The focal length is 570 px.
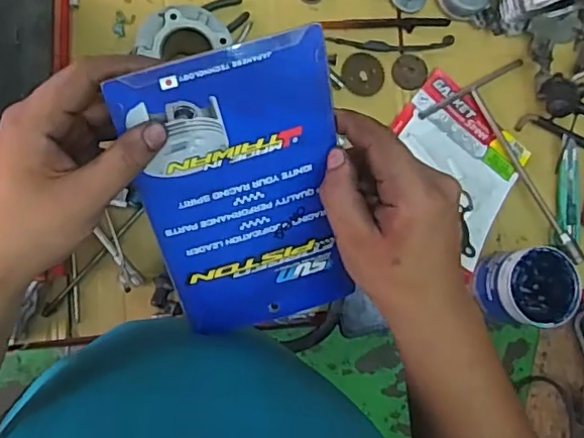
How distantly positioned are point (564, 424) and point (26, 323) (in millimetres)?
1516

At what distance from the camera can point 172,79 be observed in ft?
1.009

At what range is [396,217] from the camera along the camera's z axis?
1.098 ft

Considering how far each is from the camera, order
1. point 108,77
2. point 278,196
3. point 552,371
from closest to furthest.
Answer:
1. point 108,77
2. point 278,196
3. point 552,371

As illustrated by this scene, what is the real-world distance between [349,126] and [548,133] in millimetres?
623

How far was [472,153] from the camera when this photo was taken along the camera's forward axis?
83.8cm

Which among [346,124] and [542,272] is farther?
[542,272]

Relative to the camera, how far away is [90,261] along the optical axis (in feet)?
2.301

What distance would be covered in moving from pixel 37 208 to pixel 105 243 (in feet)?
1.358

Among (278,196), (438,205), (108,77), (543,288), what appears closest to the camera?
(108,77)

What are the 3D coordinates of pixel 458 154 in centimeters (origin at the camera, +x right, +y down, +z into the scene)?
(23.5, -9.1, 82.7)

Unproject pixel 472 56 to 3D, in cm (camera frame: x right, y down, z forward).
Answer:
(26.3, -23.8, 85.2)

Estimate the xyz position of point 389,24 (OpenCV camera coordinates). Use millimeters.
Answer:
(139, -277, 824)

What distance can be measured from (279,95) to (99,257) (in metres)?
0.458

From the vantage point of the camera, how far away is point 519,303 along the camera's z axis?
2.644 feet

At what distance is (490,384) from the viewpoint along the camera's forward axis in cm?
38.4

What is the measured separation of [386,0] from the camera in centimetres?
82.2

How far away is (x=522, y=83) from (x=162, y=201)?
27.24 inches

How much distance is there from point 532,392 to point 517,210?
0.969m

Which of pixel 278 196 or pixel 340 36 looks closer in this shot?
pixel 278 196

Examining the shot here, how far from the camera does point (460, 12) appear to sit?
84.0 cm

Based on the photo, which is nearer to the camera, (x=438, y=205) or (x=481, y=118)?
(x=438, y=205)

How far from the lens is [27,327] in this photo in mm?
677
